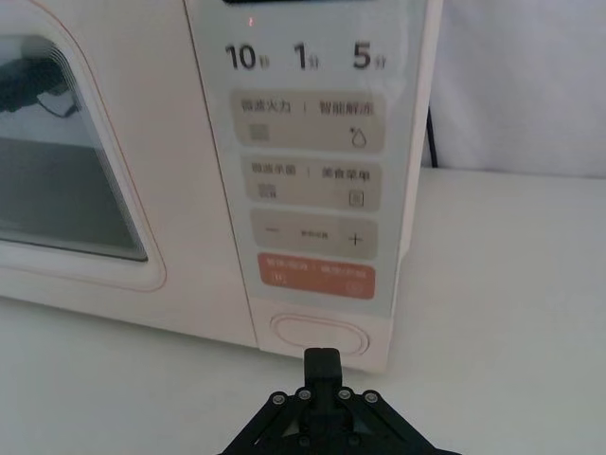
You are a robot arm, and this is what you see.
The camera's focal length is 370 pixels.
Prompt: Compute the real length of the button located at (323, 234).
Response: It comes to about 5.7 cm.

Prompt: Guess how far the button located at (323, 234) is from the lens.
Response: Somewhere near 16.7 cm.

